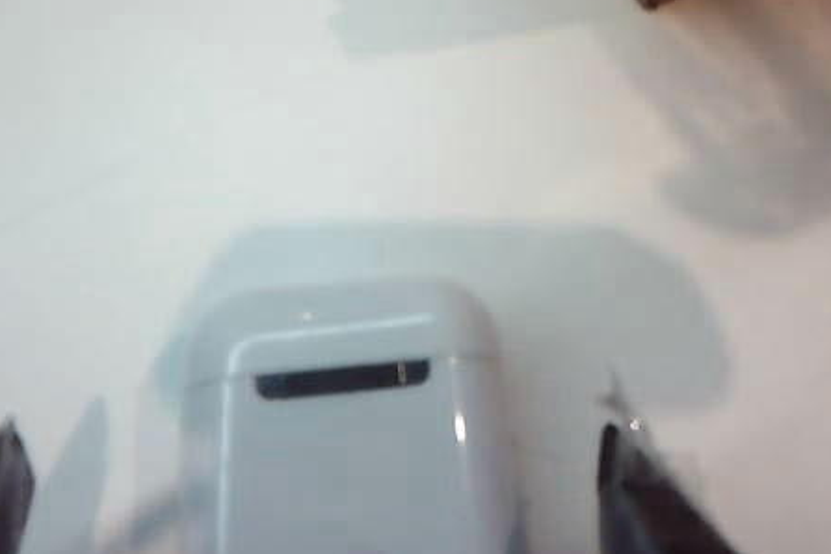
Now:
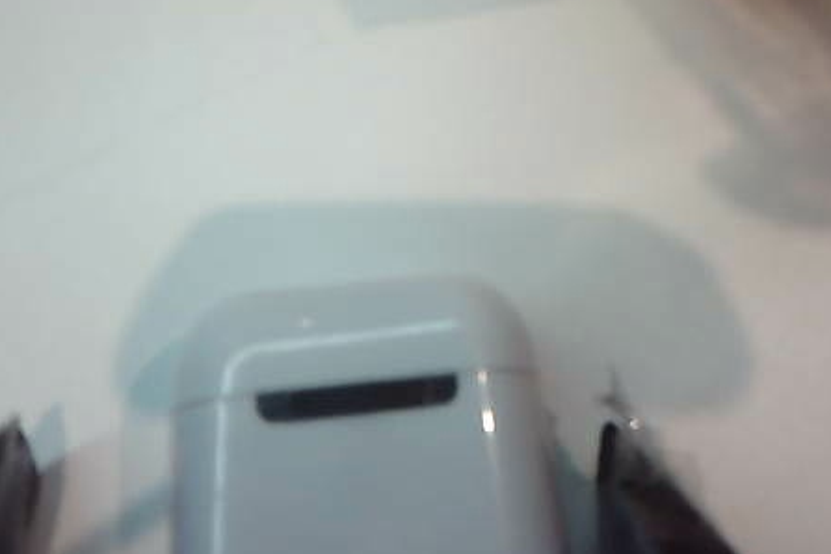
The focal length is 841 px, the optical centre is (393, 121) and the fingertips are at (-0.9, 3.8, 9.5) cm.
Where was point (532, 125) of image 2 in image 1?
[507, 147]
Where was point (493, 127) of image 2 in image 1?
[472, 149]
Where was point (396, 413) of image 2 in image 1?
[377, 393]
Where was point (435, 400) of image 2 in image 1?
[410, 381]
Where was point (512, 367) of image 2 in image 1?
[479, 353]
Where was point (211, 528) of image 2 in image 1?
[217, 494]
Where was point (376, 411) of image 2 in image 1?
[359, 391]
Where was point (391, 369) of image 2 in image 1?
[373, 355]
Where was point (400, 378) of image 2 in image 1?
[380, 362]
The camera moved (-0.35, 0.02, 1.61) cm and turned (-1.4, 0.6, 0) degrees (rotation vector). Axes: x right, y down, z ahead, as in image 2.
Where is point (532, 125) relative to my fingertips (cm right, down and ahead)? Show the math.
In image 1: (507, 147)
Lens distortion: small
Without the rotation = (507, 147) rotated by (1.4, -0.6, 0) degrees = (498, 126)
Parallax in x = 498 - 532 = -34 px
Pixels from centre = 498 - 393 = 105 px
Depth = (focal length · move right - pixels from centre · move ahead) / parallax = (841 · (-0.35) - 105 · 1.61) / (-34) = (-294.35 - 169.05) / (-34) = -463.4 / (-34) = 13.6 cm
Right of the camera = (x - centre x) · depth / focal length = (532 - 393) · 13.6 / 841 = 2.2 cm
Down from the camera = (y - centre y) · depth / focal length = (125 - 121) · 13.6 / 841 = 0.1 cm
Offset = (right, down, depth) - fingertips = (2.2, 0.1, 13.6) - (-0.9, 3.8, 9.5) = (3.1, -3.7, 4.1) cm
Between the fingers? no
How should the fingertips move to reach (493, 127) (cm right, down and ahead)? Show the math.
In image 1: (472, 149)
Lens distortion: small
Without the rotation = (472, 149) rotated by (1.4, -0.6, 0) degrees = (463, 128)
Parallax in x = 463 - 493 = -30 px
Pixels from centre = 463 - 393 = 70 px
Depth = (focal length · move right - pixels from centre · move ahead) / parallax = (841 · (-0.35) - 70 · 1.61) / (-30) = (-294.35 - 112.7) / (-30) = -407.05 / (-30) = 13.6 cm
Right of the camera = (x - centre x) · depth / focal length = (493 - 393) · 13.6 / 841 = 1.6 cm
Down from the camera = (y - centre y) · depth / focal length = (127 - 121) · 13.6 / 841 = 0.1 cm
Offset = (right, down, depth) - fingertips = (1.6, 0.1, 13.6) - (-0.9, 3.8, 9.5) = (2.5, -3.7, 4.1) cm
Between the fingers? no
